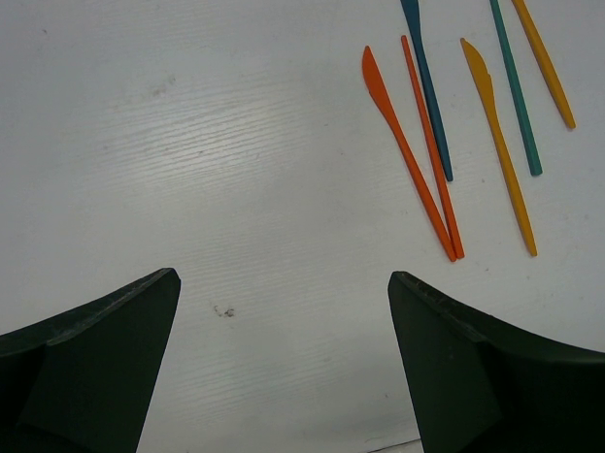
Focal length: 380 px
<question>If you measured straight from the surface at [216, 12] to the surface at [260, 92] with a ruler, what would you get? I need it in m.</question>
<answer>0.075 metres.</answer>
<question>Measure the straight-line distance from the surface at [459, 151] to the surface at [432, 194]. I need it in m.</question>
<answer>0.042 metres.</answer>
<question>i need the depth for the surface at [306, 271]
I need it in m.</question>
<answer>0.300 metres.</answer>
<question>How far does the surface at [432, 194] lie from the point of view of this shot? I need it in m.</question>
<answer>0.306 metres.</answer>
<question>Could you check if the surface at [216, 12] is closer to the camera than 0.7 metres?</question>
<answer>Yes.</answer>
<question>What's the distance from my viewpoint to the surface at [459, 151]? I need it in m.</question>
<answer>0.309 metres.</answer>
